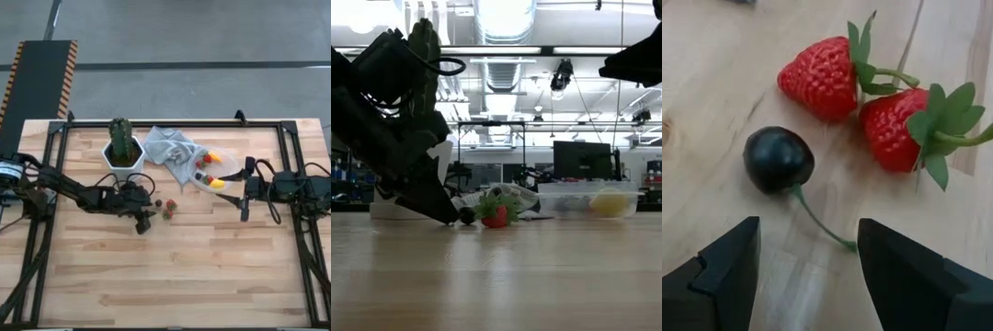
For alignment with the dark cherry located at (778, 158), is a left correction of the hand required?
(1) No
(2) Yes
Answer: (2) Yes
up or down, tool frame, gripper line to the dark cherry located at (778, 158), how far
(1) 2 cm up
(2) 2 cm down
Answer: (1) 2 cm up
